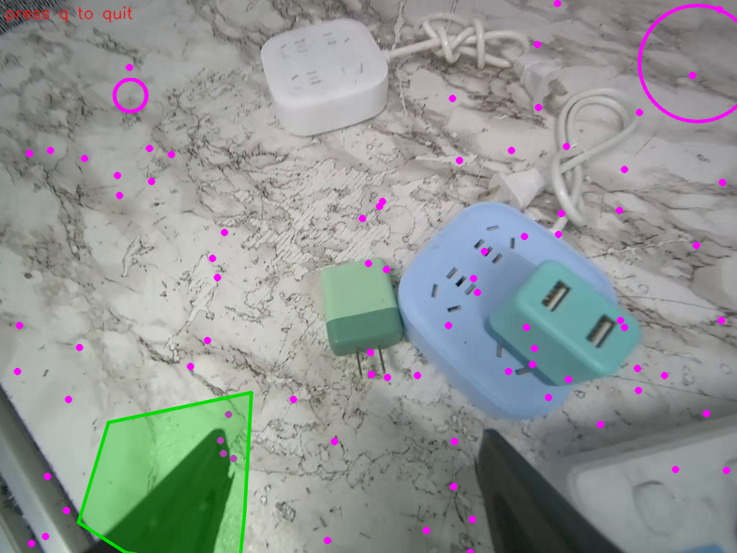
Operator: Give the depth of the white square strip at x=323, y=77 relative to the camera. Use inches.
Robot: Close to 10.2 in.
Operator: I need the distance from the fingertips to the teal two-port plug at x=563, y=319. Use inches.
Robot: About 3.4 in.
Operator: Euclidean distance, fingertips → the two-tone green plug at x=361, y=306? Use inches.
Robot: About 3.6 in straight-line.
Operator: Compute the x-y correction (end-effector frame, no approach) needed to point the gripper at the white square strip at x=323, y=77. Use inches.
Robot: 1.2 in left and 4.2 in up should do it.
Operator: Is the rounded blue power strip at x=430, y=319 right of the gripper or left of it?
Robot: I'm going with right.
